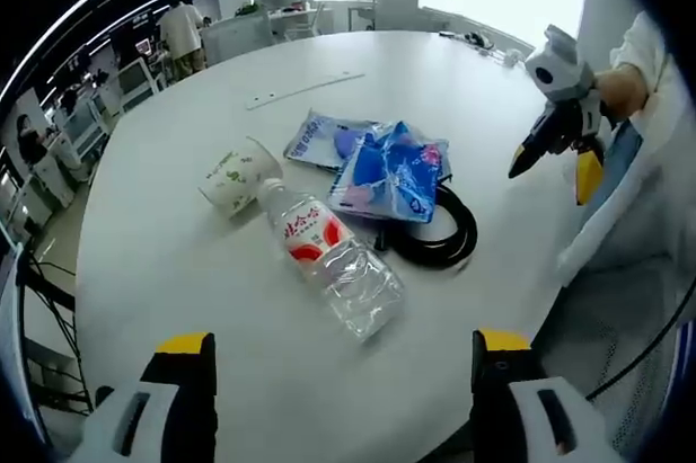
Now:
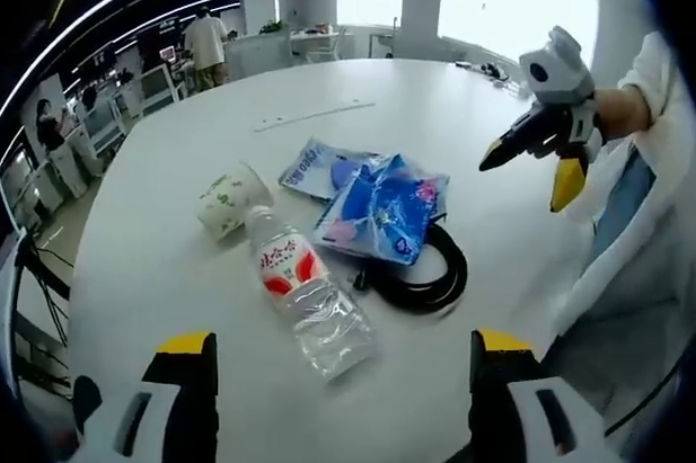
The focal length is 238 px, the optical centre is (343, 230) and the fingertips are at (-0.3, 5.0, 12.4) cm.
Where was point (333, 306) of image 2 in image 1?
[365, 265]
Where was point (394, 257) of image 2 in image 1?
[412, 216]
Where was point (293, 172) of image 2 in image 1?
[297, 145]
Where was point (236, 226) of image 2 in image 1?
[248, 202]
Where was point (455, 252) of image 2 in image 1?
[463, 212]
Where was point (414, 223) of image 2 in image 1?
[424, 185]
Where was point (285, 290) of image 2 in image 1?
[315, 255]
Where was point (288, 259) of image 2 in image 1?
[313, 225]
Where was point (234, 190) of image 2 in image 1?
[243, 166]
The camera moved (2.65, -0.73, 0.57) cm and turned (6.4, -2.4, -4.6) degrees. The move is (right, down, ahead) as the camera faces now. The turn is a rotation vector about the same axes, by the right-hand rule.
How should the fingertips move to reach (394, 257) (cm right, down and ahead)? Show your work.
Match in image 1: (412, 216)
Lens distortion: small
Without the rotation = (412, 216) rotated by (-6.4, 2.4, 4.6) degrees = (423, 249)
Parallax in x = 423 − 394 = 29 px
Pixels from centre = 423 − 343 = 80 px
Depth = (focal length × move right − pixels from centre × move ahead) / parallax = (238 × 2.65 − 80 × 0.57) / 29 = (630.7 − 45.6) / 29 = 585.1 / 29 = 20.2 cm
Right of the camera = (x − centre x) × depth / focal length = (394 − 343) × 20.2 / 238 = 4.3 cm
Down from the camera = (y − centre y) × depth / focal length = (257 − 230) × 20.2 / 238 = 2.3 cm
Offset = (right, down, depth) − fingertips = (4.3, 2.3, 20.2) − (-0.3, 5.0, 12.4) = (4.6, -2.7, 7.8) cm
Is that point where the fingertips would close? no
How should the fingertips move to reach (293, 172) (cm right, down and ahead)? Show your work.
Match in image 1: (297, 145)
Lens distortion: small
Without the rotation = (297, 145) rotated by (-6.4, 2.4, 4.6) degrees = (314, 172)
Parallax in x = 314 − 293 = 21 px
Pixels from centre = 314 − 343 = -29 px
Depth = (focal length × move right − pixels from centre × move ahead) / parallax = (238 × 2.65 − (-29) × 0.57) / 21 = (630.7 − (-16.53)) / 21 = 647.23 / 21 = 30.8 cm
Right of the camera ≈ -6.7 cm
Down from the camera ≈ -7.7 cm
Offset = (right, down, depth) − fingertips = (-6.7, -7.7, 30.8) − (-0.3, 5.0, 12.4) = (-6.4, -12.7, 18.4) cm
Is that point where the fingertips would close? no
